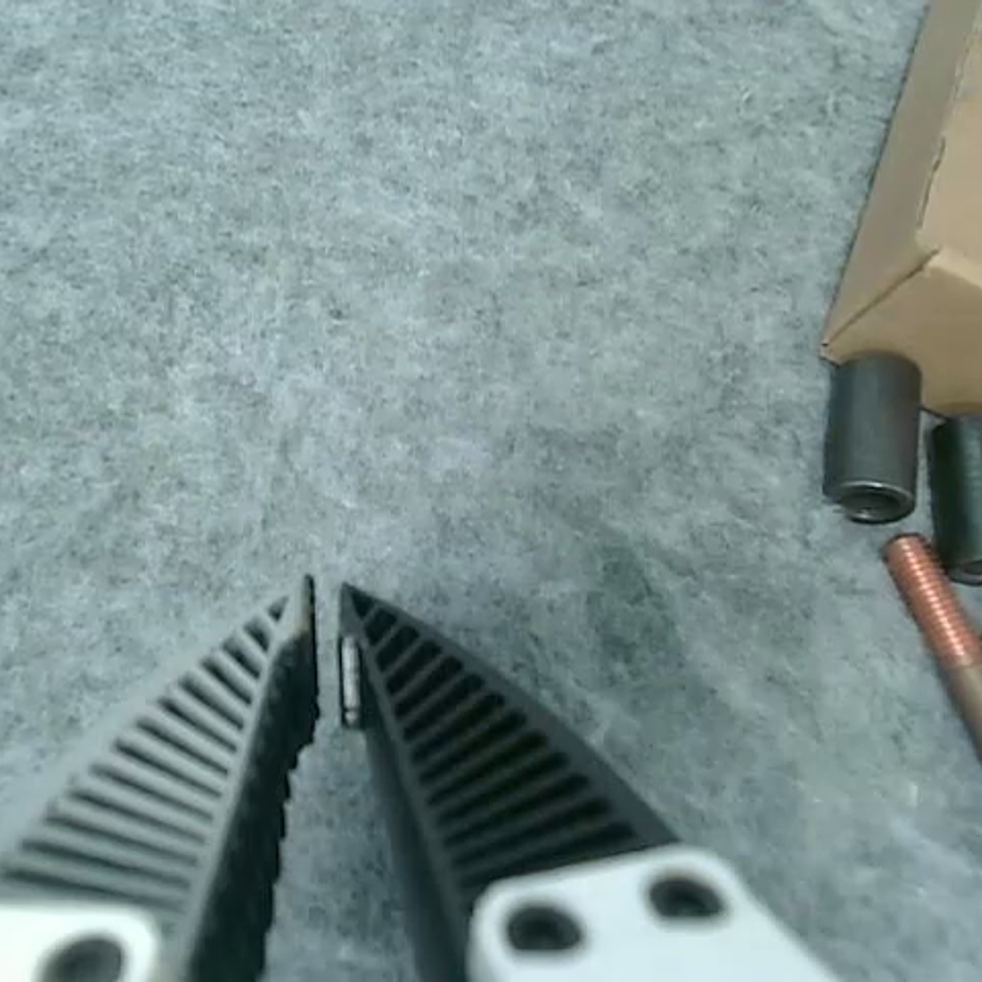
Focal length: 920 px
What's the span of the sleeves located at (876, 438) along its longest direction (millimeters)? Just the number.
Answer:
38
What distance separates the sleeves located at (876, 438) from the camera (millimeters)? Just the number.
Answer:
193
